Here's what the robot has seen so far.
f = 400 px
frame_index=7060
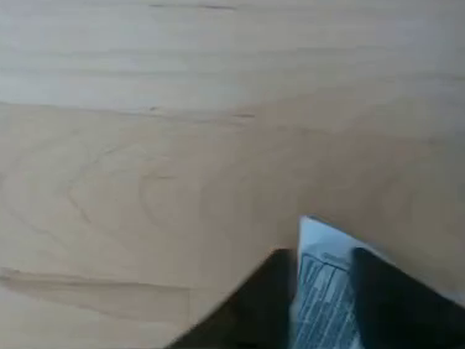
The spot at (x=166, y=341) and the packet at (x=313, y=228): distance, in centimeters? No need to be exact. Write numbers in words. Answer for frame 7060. six centimetres
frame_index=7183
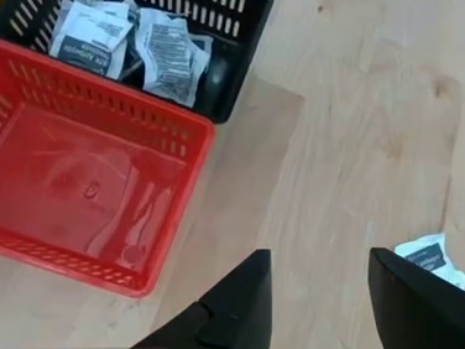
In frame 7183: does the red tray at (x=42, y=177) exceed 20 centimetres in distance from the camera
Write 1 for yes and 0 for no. 1
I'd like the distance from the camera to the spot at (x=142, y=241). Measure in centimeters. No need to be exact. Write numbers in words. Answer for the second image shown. twenty-eight centimetres
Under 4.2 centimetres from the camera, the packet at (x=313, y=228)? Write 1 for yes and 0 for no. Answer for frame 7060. 0
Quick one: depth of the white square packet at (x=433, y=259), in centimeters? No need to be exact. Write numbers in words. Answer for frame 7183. twenty-nine centimetres
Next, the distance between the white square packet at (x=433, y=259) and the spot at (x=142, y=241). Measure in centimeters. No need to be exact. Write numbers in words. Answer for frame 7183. twenty-two centimetres
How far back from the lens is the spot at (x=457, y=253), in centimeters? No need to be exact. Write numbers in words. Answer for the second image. thirty centimetres
